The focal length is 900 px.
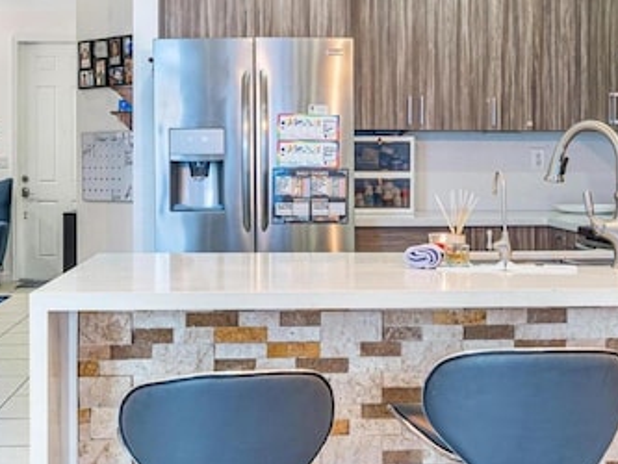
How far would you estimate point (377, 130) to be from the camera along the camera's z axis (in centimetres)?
495

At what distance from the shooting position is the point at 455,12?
4733 mm

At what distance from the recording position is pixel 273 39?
13.4ft

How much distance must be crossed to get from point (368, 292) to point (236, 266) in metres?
0.54

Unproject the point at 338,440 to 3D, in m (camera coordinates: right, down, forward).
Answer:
(0.07, 0.52, 2.27)

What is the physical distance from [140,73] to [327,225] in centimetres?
129

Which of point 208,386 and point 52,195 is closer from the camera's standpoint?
point 208,386

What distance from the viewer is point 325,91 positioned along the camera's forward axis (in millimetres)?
4112

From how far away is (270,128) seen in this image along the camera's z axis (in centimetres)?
409

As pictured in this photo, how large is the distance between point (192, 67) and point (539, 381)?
2.78m

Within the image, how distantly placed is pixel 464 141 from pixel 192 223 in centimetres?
183

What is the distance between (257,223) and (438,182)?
1.47 metres

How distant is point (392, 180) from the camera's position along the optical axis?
16.3 ft

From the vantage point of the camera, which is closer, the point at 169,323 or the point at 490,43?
the point at 169,323

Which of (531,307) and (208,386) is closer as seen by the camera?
(208,386)

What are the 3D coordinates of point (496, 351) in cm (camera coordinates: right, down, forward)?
(35, 22, 170)

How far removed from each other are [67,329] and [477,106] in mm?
3126

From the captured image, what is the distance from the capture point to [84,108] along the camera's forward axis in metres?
5.66

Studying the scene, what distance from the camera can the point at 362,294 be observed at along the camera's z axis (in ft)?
6.39

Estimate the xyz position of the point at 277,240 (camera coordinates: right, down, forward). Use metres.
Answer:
(-0.14, 0.04, 4.12)

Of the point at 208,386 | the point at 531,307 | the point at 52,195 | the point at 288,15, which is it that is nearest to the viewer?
the point at 208,386

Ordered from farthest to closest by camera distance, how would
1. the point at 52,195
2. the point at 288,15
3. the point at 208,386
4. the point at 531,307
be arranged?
1. the point at 52,195
2. the point at 288,15
3. the point at 531,307
4. the point at 208,386

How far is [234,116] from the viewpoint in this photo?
4088 mm
